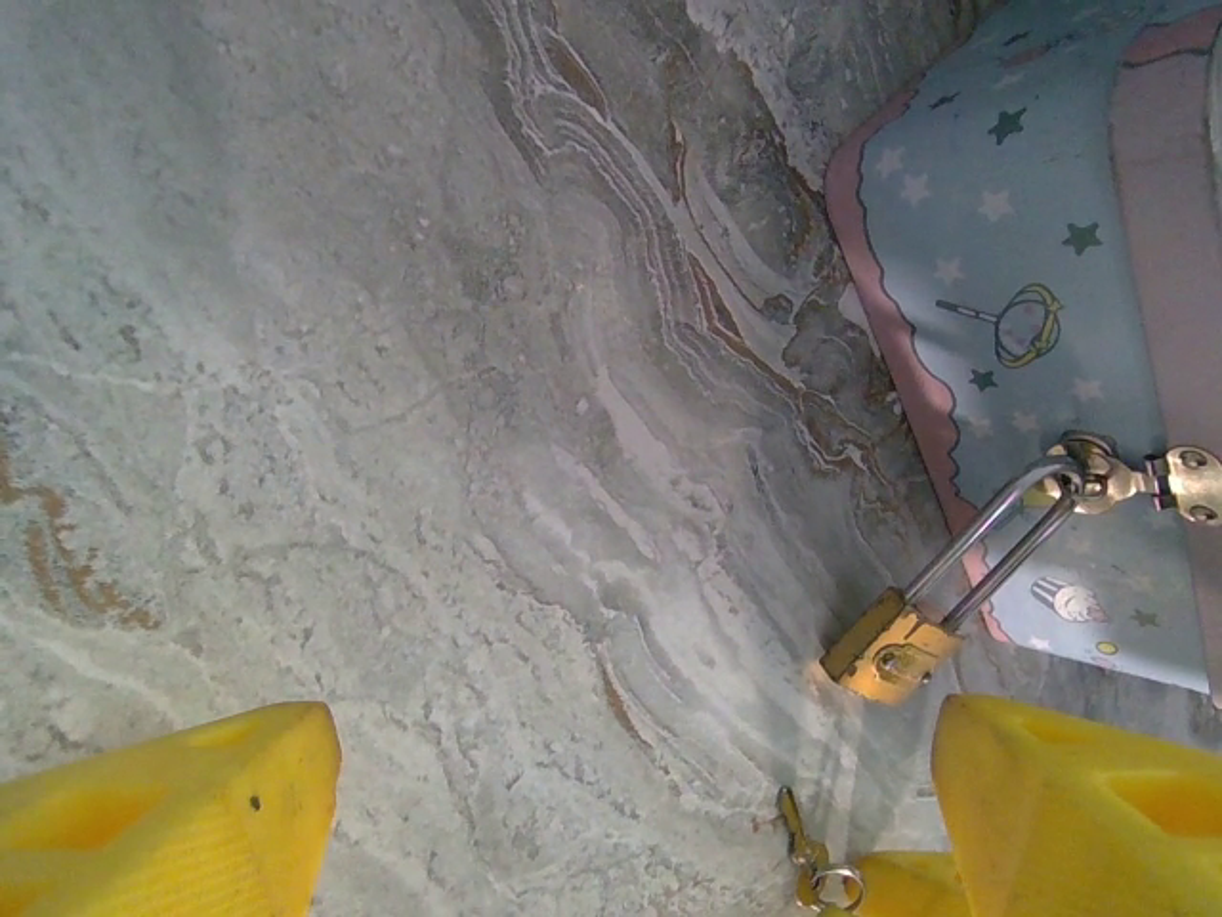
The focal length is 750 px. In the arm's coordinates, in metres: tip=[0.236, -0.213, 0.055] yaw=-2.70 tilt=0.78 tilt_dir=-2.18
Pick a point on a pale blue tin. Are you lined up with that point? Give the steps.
Pale blue tin: at (1012, 247)
Going straight down, the gripper lands at: (466, 653)
Error right in the image ≈ 0.098 m
Error up in the image ≈ 0.072 m
Image right, in the arm's axes = (cos(yaw), sin(yaw)) = (cos(-2.70), sin(-2.70)) = (-0.904, -0.427)
Image up, in the arm's axes = (-sin(yaw), cos(yaw)) = (0.427, -0.904)
Move = error right · image right + error up · image up = 0.098 · (-0.904, -0.427) + 0.072 · (0.427, -0.904) = (-0.058, -0.107) m
Goal = tip + move = (0.236, -0.213) + (-0.058, -0.107) = (0.178, -0.320) m
Length of the move = √((-0.058)² + (-0.107)²) = 0.122 m
Lined up (within 0.02 m)? 0.122 ≥ 0.02, so no
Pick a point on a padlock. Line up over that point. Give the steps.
Padlock: at (888, 650)
Going straight down, the gripper lands at: (466, 653)
Error right in the image ≈ 0.097 m
Error up in the image ≈ -0.016 m
Image right, in the arm's axes = (cos(yaw), sin(yaw)) = (cos(-2.70), sin(-2.70)) = (-0.904, -0.427)
Image up, in the arm's axes = (-sin(yaw), cos(yaw)) = (0.427, -0.904)
Move = error right · image right + error up · image up = 0.097 · (-0.904, -0.427) + (-0.016) · (0.427, -0.904) = (-0.095, -0.027) m
Goal = tip + move = (0.236, -0.213) + (-0.095, -0.027) = (0.141, -0.240) m
Length of the move = √((-0.095)² + (-0.027)²) = 0.099 m
Lined up to begin with (within 0.02 m)? 0.099 ≥ 0.02, so no
